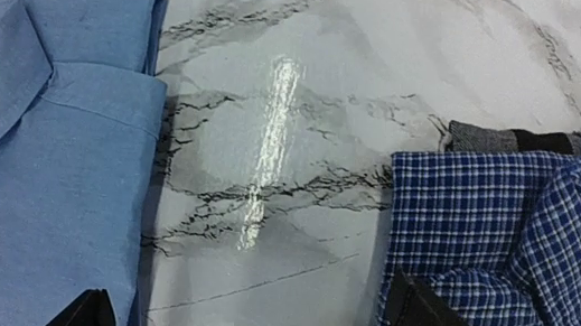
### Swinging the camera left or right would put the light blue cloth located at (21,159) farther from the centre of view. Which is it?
Right.

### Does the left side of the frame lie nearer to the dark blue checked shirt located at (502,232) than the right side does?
No.

